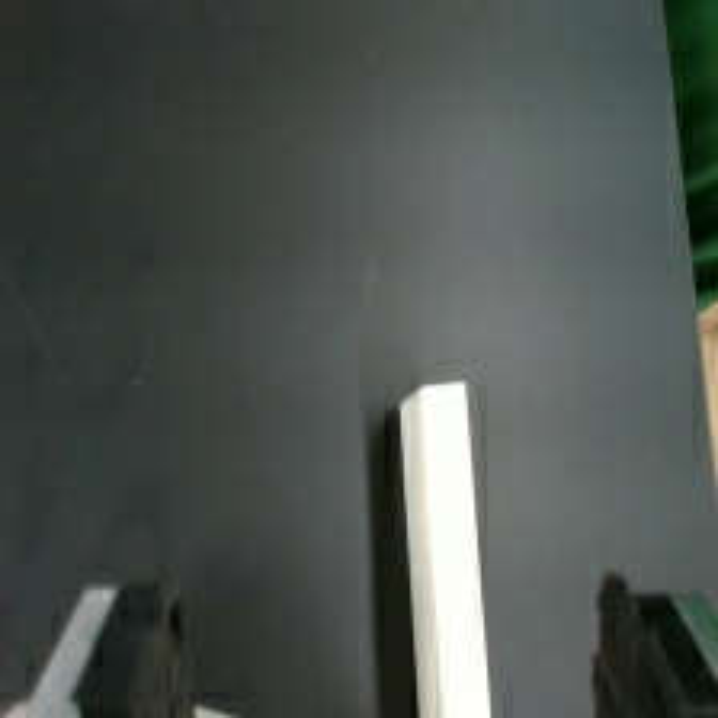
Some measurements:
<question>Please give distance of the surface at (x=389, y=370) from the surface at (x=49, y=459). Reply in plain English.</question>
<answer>A straight line from the surface at (x=389, y=370) to the surface at (x=49, y=459) would be 14cm long.</answer>
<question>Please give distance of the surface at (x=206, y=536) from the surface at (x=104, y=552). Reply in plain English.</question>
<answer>A straight line from the surface at (x=206, y=536) to the surface at (x=104, y=552) would be 4cm long.</answer>
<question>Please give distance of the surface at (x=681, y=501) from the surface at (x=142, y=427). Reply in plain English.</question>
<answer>A straight line from the surface at (x=681, y=501) to the surface at (x=142, y=427) would be 27cm long.</answer>
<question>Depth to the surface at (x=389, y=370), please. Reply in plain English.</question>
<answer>In camera coordinates, the surface at (x=389, y=370) has a depth of 24cm.</answer>
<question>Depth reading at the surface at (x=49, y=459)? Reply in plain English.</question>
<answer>The picture puts the surface at (x=49, y=459) at a depth of 20cm.</answer>
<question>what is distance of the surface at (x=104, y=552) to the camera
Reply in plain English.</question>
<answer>Along the camera's viewing axis, the surface at (x=104, y=552) is 20cm out.</answer>
